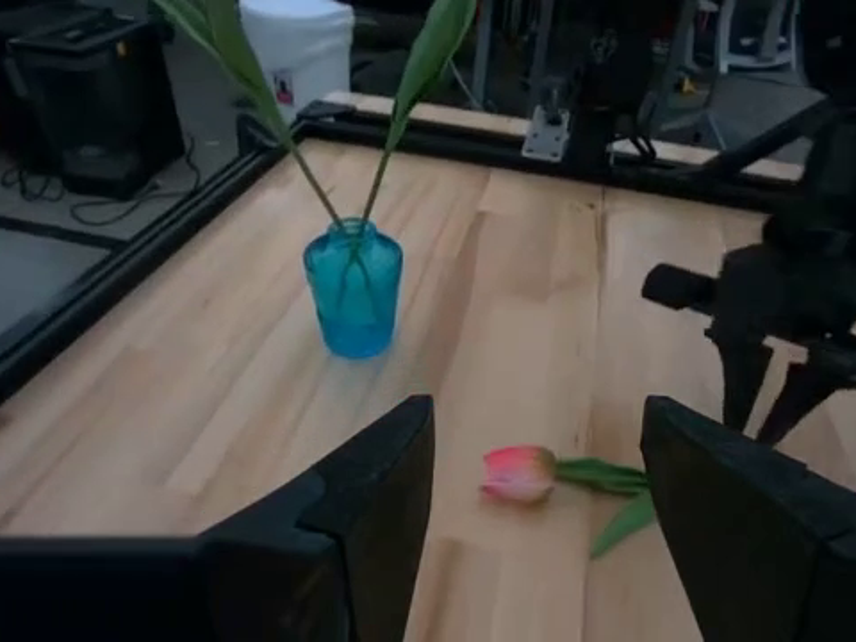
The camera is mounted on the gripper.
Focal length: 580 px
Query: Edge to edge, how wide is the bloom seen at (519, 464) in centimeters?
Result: 4.3 cm
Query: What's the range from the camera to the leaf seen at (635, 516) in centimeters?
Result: 35.9 cm
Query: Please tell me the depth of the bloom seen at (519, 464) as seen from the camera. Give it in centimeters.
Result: 36.6 cm
